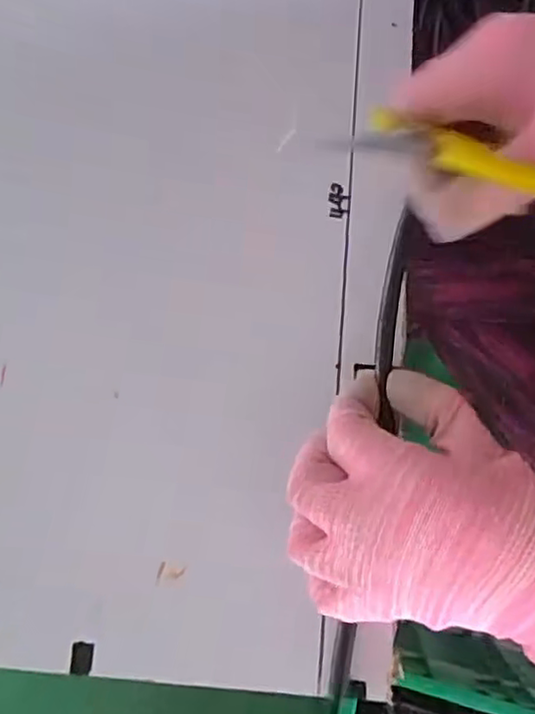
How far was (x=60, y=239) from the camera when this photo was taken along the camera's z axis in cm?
57.9

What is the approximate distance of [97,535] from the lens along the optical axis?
21.57 inches

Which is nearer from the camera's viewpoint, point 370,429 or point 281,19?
point 370,429

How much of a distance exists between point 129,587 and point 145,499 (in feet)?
0.228

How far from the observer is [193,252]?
58.4 cm

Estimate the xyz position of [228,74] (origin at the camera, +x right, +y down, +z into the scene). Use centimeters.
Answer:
(-3.3, -23.7, 49.8)

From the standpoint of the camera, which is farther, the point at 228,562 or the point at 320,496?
the point at 228,562

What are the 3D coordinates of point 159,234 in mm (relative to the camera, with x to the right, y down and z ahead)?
(-99, -117, 580)

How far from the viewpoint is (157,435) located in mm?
584

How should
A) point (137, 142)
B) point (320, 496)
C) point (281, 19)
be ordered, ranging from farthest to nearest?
1. point (137, 142)
2. point (281, 19)
3. point (320, 496)

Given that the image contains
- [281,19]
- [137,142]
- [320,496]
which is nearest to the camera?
[320,496]

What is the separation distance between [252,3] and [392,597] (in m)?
0.417

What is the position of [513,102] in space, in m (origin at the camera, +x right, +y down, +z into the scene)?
(0.091, -0.094, 0.212)

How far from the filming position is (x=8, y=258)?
1.897 ft

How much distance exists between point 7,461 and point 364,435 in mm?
400

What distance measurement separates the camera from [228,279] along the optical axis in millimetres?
591

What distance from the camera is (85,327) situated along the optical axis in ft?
1.934

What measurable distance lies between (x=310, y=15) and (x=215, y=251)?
0.742 ft

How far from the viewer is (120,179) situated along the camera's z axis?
56.3 cm

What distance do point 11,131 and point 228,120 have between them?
18.6cm

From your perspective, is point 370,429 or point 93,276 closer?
point 370,429

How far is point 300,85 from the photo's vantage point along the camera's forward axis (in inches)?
19.27

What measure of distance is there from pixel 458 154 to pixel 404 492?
126 mm
